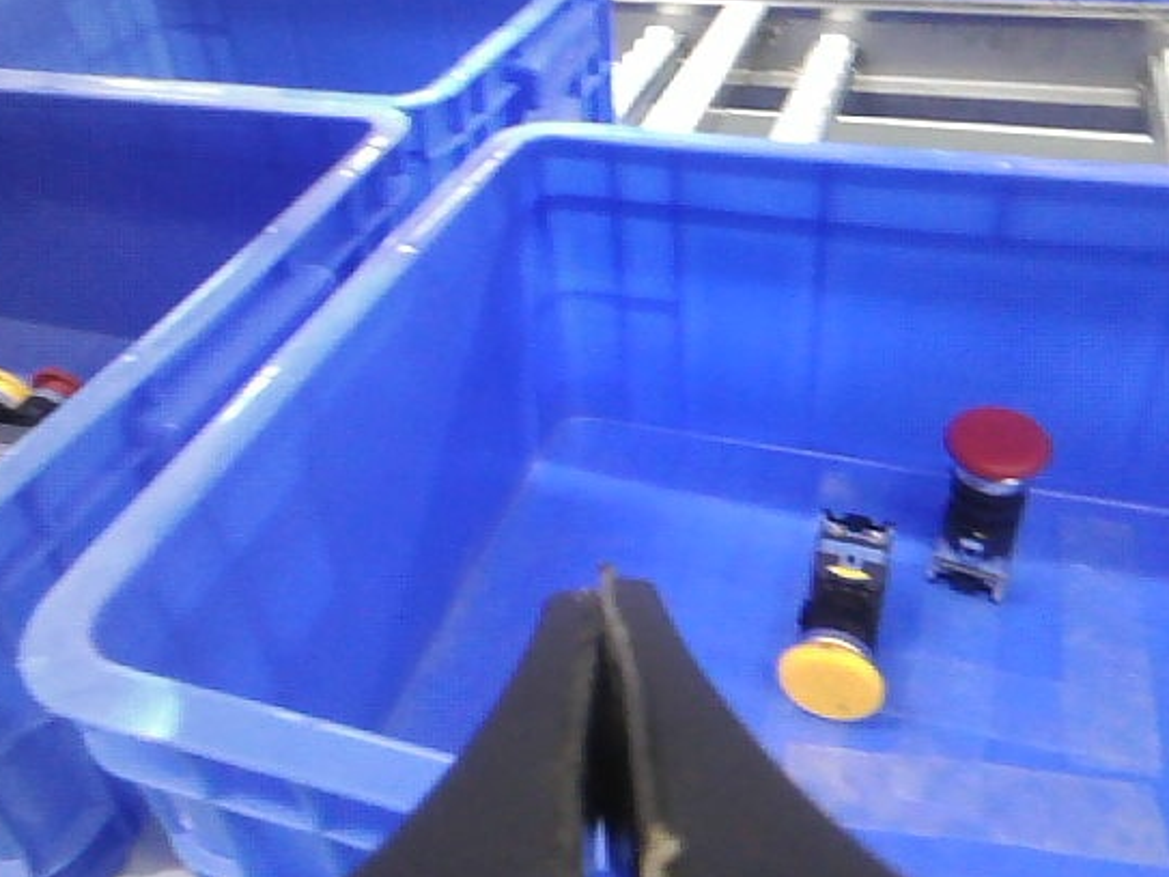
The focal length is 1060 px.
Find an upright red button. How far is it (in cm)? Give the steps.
Position in the image: (997, 449)
Opposite edges: (946, 443), (1051, 443)
Size in the image = 1051 − 946 = 105 px
Real size ≈ 3.9 cm
Depth = focal length × real size / size in the image = 1060 × 3.9 / 105 = 39.4 cm
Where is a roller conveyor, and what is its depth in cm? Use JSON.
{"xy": [935, 78], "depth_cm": 105.3}
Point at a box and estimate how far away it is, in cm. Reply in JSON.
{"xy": [268, 714], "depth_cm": 22.5}
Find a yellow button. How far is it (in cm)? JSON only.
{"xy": [834, 679], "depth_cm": 39.5}
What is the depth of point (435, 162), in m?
0.525
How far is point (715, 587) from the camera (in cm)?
46.1
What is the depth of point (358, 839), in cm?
22.8
